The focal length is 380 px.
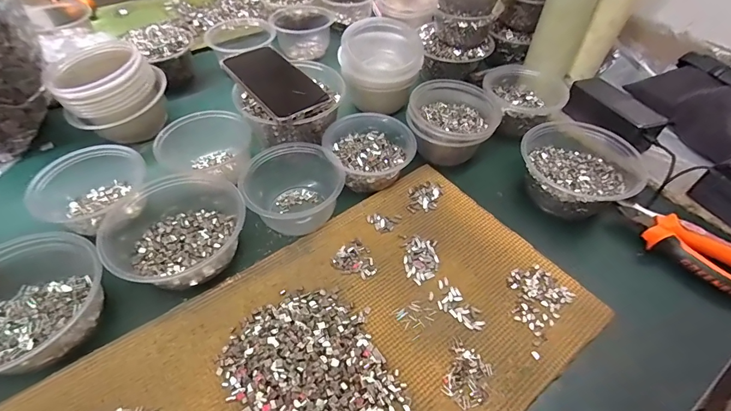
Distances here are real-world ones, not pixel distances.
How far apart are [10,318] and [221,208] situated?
20.7 centimetres

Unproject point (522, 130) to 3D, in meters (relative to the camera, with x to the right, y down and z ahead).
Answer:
(0.223, -0.106, 0.534)

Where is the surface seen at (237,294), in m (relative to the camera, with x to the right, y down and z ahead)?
(-0.131, 0.090, 0.383)

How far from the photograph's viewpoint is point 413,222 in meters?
0.442

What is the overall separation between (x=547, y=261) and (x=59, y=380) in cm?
47.4

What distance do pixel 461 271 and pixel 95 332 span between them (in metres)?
0.361

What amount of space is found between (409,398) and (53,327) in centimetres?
32.2

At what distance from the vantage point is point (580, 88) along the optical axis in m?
0.556

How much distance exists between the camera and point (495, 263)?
406 millimetres

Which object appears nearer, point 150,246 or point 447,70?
point 150,246

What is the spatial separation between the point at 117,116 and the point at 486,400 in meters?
0.562

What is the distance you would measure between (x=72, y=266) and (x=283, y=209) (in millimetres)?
221

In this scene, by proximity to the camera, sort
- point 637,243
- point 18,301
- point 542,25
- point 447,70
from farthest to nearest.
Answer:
point 447,70, point 542,25, point 637,243, point 18,301

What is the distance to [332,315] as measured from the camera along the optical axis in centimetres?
35.9

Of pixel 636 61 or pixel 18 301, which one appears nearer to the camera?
pixel 18 301

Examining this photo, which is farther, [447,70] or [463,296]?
[447,70]

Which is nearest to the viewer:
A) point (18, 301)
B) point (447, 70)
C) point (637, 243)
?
point (18, 301)

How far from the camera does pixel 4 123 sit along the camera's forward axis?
0.494 m

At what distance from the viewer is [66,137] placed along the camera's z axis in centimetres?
54.0

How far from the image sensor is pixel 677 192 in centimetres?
47.7

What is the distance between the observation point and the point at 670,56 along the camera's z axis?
2.007 ft

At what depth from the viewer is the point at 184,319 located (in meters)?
0.363

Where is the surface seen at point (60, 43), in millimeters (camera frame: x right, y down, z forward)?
(-466, -247, 575)
